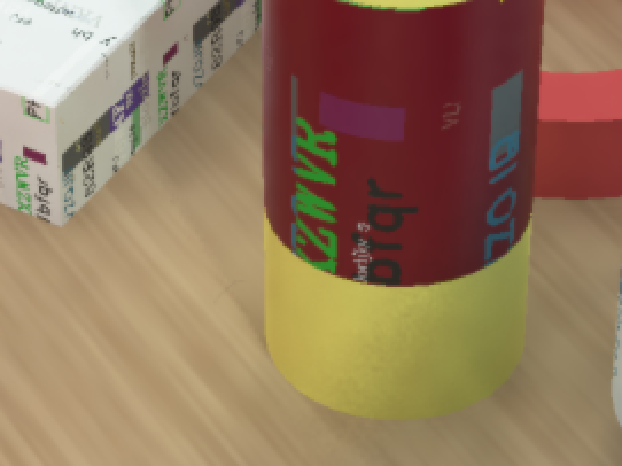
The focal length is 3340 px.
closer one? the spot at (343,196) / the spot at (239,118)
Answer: the spot at (343,196)
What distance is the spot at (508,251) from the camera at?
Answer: about 737 mm
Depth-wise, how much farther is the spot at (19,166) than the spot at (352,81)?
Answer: about 105 mm
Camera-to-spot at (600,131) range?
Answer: about 801 mm
